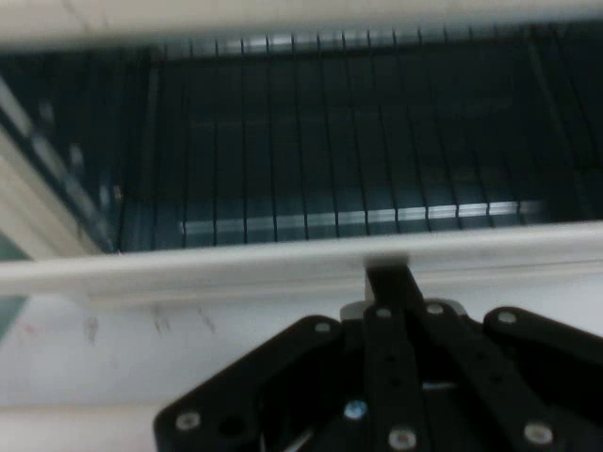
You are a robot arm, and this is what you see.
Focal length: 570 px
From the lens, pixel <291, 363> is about 4.9 in away.
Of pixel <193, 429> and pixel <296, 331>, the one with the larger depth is pixel <296, 331>.
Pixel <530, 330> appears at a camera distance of 5.4 in.
